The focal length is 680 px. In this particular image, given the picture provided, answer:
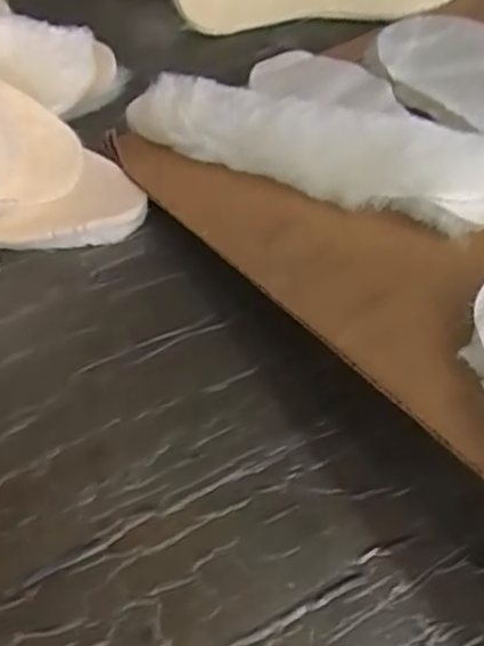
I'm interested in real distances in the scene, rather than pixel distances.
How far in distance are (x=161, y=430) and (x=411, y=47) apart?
37.4 cm

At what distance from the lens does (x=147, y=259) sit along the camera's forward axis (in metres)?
0.468

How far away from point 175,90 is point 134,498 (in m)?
0.281

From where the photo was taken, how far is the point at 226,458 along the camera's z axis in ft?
1.231

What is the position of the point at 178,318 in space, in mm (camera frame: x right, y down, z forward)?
(-41, -2, 436)

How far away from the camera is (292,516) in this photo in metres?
0.355

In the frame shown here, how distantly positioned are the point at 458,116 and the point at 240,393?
0.236m

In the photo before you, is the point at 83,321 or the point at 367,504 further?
the point at 83,321

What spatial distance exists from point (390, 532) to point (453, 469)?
2.06 inches

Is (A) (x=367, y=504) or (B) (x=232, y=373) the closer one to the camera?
(A) (x=367, y=504)

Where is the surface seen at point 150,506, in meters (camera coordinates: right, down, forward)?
(-0.049, 0.099, 0.358)

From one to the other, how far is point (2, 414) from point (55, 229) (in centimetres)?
13.4

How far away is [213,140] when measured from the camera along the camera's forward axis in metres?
0.462

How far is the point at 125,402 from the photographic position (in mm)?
395

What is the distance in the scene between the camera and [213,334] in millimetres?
428

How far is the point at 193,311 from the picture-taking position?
17.34 inches

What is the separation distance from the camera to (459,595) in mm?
329

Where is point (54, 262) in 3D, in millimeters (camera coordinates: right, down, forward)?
(-128, -40, 464)

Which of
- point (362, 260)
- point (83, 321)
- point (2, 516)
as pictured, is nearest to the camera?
point (2, 516)

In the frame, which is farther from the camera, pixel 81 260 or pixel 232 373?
pixel 81 260

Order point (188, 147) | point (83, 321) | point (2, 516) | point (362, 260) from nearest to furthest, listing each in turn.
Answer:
point (2, 516)
point (362, 260)
point (83, 321)
point (188, 147)

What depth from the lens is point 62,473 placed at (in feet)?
1.207

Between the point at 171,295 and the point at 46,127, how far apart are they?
0.473ft
